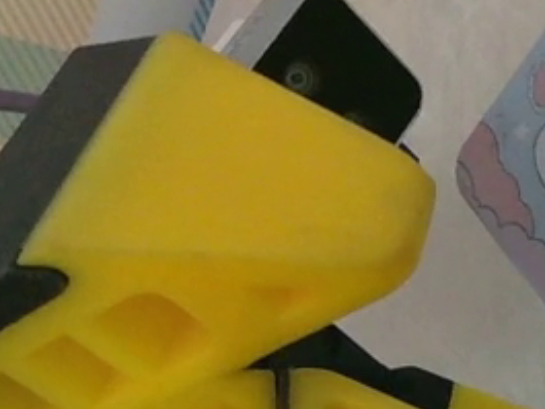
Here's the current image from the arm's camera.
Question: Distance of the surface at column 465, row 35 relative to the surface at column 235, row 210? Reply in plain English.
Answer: The distance is about 35.0 cm.

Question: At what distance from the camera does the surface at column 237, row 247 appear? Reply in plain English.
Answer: It's 7.8 cm away.

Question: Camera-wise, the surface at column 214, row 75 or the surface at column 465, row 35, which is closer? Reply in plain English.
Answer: That's the surface at column 214, row 75.

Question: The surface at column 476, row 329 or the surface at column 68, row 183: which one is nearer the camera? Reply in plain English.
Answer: The surface at column 68, row 183 is nearer.

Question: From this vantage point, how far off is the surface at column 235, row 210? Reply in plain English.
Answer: The surface at column 235, row 210 sits about 8.0 cm away.

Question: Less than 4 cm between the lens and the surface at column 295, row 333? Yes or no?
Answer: No.

